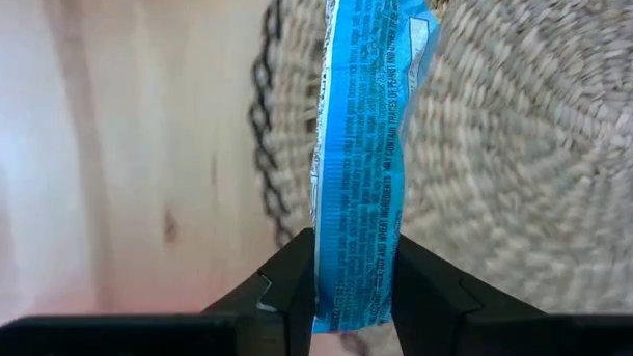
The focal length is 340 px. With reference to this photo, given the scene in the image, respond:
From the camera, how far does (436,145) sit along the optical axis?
0.18m

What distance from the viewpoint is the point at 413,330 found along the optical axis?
3.06 inches

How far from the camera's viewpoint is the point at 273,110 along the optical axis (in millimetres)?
180

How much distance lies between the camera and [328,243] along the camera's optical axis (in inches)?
3.44

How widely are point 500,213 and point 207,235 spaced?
0.16 m

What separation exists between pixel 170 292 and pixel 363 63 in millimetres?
173

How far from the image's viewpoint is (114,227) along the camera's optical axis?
7.51 inches

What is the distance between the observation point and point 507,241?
18.3cm

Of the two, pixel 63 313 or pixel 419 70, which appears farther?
pixel 63 313

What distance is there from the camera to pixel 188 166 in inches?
7.34

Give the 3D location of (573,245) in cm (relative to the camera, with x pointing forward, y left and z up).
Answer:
(18.3, -14.3, -3.8)

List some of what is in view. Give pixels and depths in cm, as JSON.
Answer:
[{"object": "blue granola bar", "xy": [363, 151], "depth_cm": 8.6}]

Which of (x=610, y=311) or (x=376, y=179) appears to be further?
(x=610, y=311)

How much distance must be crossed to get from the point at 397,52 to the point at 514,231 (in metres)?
0.14

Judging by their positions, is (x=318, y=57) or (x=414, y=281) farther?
(x=318, y=57)

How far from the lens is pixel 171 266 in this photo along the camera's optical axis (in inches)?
7.57

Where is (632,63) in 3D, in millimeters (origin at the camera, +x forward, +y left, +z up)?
(174, -165, 60)

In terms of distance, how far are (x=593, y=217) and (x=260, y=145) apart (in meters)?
0.19
